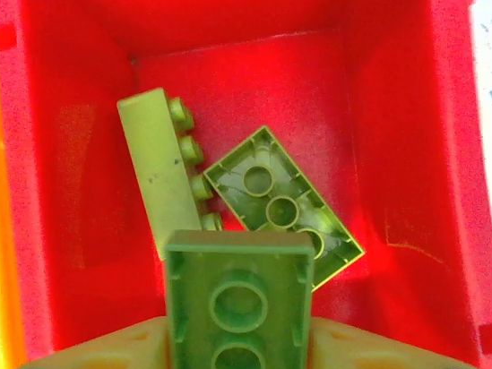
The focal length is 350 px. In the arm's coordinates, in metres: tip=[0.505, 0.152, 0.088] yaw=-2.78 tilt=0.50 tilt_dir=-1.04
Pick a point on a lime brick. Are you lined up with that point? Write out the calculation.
Lime brick: at (238, 317)
Going straight down, the gripper lands at: (238, 334)
Offset right in the image: about 0.001 m
Offset up in the image: about 0.008 m
Image right, in the arm's axes = (cos(yaw), sin(yaw)) = (cos(-2.78), sin(-2.78)) = (-0.935, -0.354)
Image up, in the arm's axes = (-sin(yaw), cos(yaw)) = (0.354, -0.935)
Move = offset right * image right + offset up * image up = 0.001 * (-0.935, -0.354) + 0.008 * (0.354, -0.935) = (0.002, -0.008) m
New position = tip + move = (0.505, 0.152) + (0.002, -0.008) = (0.507, 0.144) m
Length of the move = sqrt(0.002^2 + (-0.008)^2) = 0.008 m
Lined up (within 0.02 m)? 0.008 < 0.02, so yes
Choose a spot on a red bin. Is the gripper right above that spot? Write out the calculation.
Red bin: at (393, 165)
Going straight down, the gripper lands at: (238, 334)
Offset right in the image: about 0.049 m
Offset up in the image: about 0.049 m
Image right, in the arm's axes = (cos(yaw), sin(yaw)) = (cos(-2.78), sin(-2.78)) = (-0.935, -0.354)
Image up, in the arm's axes = (-sin(yaw), cos(yaw)) = (0.354, -0.935)
Move = offset right * image right + offset up * image up = 0.049 * (-0.935, -0.354) + 0.049 * (0.354, -0.935) = (-0.028, -0.063) m
New position = tip + move = (0.505, 0.152) + (-0.028, -0.063) = (0.477, 0.089) m
Length of the move = sqrt((-0.028)^2 + (-0.063)^2) = 0.069 m
Lined up (within 0.02 m)? 0.069 >= 0.02, so no
